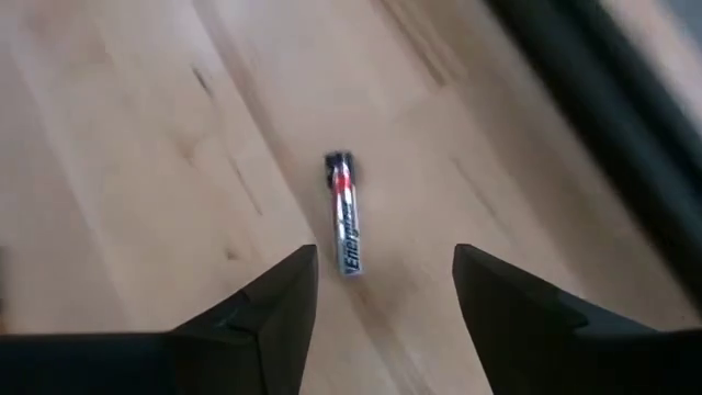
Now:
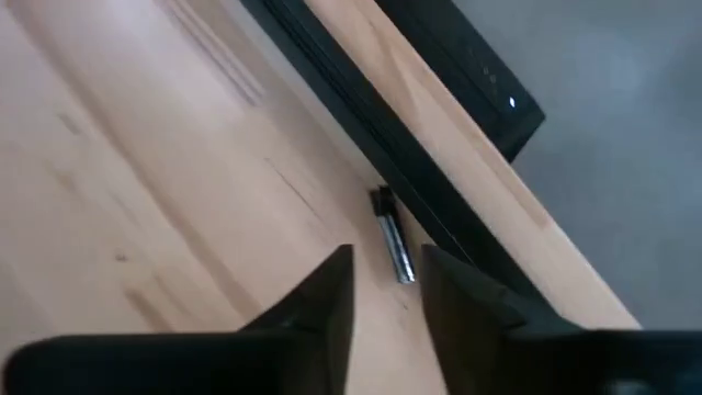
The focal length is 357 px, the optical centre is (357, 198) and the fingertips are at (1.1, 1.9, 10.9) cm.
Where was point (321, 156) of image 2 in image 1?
[530, 160]
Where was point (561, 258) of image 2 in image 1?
out of view
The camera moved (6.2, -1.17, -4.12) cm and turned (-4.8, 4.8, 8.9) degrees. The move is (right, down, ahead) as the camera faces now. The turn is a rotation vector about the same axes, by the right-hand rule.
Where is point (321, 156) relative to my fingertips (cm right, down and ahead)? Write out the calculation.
Match in image 1: (530, 160)
Lens distortion: small
Corrected for the turn = (530, 160) rotated by (4.8, -4.8, -8.9) degrees = (487, 108)
Shift in x = 487 - 321 = 166 px
Pixels from centre = 487 - 357 = 130 px
Depth = (focal length × move right - pixels from centre × move ahead) / shift = (357 × 6.2 - 130 × (-4.12)) / 166 = (2213.4 - (-535.6)) / 166 = 2749 / 166 = 16.6 cm
Right of the camera = (x - centre x) × depth / focal length = (321 - 357) × 16.6 / 357 = -1.7 cm
Down from the camera = (y - centre y) × depth / focal length = (156 - 198) × 16.6 / 357 = -2.0 cm
From the fingertips = (right, down, depth) - fingertips = (-1.7, -2.0, 16.6) - (1.1, 1.9, 10.9) = (-2.8, -3.9, 5.7) cm
Would closing now pinch that exact spot? no
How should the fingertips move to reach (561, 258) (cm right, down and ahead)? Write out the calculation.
Match in image 1: out of view, so can't triangulate
Estimated depth ≈ 14.3 cm
Right of the camera = (x - centre x) × depth / focal length = (561 - 357) × 14.3 / 357 = 8.2 cm
Down from the camera = (y - centre y) × depth / focal length = (258 - 198) × 14.3 / 357 = 2.4 cm
From the fingertips = (right, down, depth) - fingertips = (8.2, 2.4, 14.3) - (1.1, 1.9, 10.9) = (7.1, 0.5, 3.4) cm
Would closing now pinch that exact spot? no
